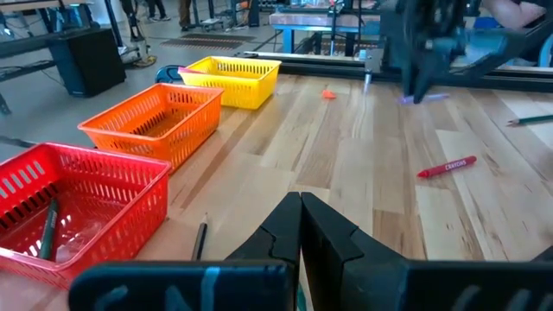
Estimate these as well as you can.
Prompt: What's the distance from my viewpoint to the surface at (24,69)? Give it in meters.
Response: Around 2.873 m.

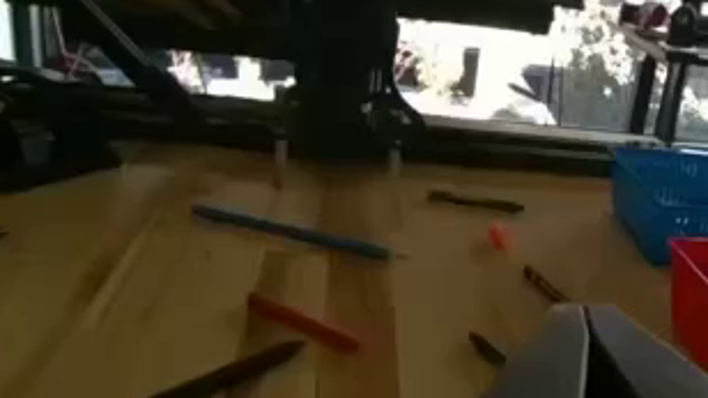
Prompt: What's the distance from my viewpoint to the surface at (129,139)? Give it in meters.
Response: Around 0.754 m.

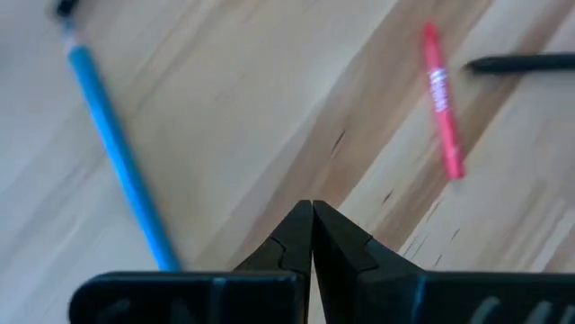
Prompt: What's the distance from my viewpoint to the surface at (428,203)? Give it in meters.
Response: Around 0.163 m.

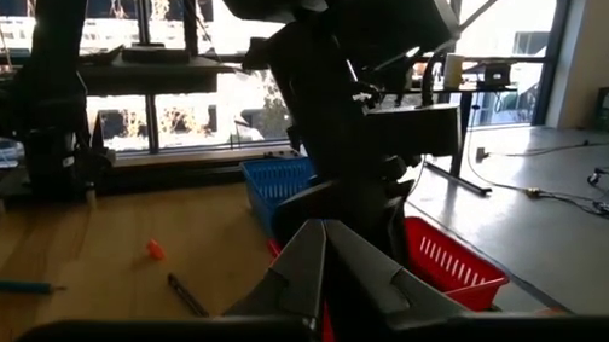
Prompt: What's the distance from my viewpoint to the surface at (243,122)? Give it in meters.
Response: Around 3.518 m.

